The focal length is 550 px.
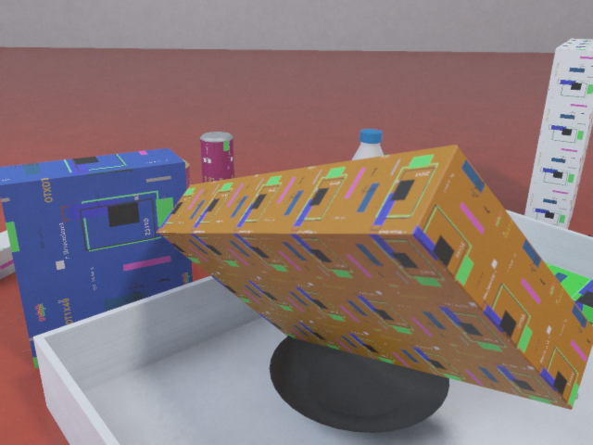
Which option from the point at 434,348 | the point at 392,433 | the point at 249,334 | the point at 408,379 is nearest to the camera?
the point at 434,348

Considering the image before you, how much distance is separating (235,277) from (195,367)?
12.8 cm

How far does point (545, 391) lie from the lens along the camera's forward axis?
33.7cm

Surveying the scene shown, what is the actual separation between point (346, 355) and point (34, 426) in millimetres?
294

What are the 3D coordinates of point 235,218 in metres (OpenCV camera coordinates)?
(-0.044, -0.003, 0.399)

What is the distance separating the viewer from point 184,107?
5.851 feet

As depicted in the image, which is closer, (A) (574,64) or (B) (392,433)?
(B) (392,433)

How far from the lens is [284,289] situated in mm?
438

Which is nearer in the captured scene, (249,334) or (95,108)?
(249,334)

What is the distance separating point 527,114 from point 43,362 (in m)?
1.667

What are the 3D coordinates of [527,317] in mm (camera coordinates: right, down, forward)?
(130, 53, 311)

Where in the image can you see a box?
(392,269)

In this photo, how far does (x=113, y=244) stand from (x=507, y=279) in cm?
38.3

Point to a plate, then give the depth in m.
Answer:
(353, 387), 0.522 m

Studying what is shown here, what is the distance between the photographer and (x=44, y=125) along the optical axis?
1.516 m

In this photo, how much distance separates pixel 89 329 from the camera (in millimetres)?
499

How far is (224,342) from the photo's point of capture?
1.945 ft

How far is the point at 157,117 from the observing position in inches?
64.42

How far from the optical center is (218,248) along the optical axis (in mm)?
437
